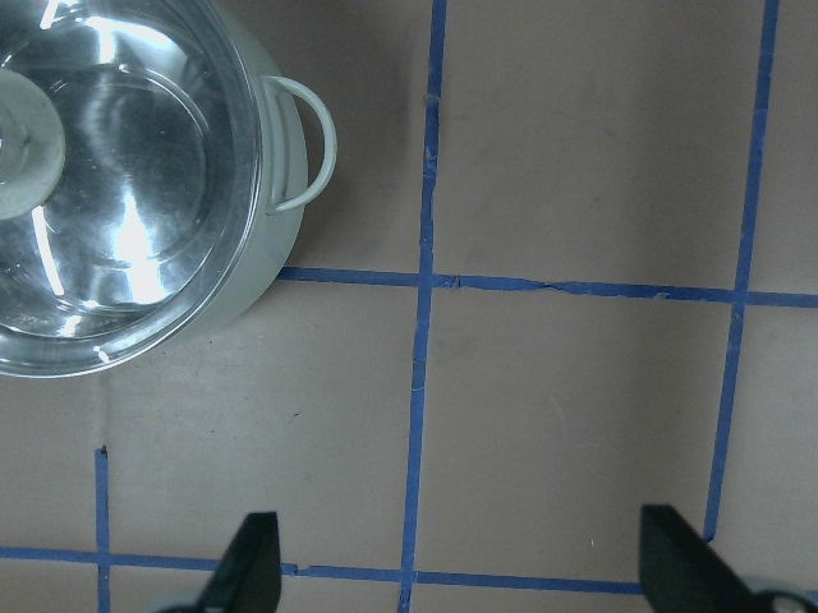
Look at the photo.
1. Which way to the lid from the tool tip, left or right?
Left, as far as I can tell.
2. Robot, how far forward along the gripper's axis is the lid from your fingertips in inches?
About 10.0 inches along the axis.
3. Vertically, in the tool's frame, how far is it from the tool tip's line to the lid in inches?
About 5.4 inches up.
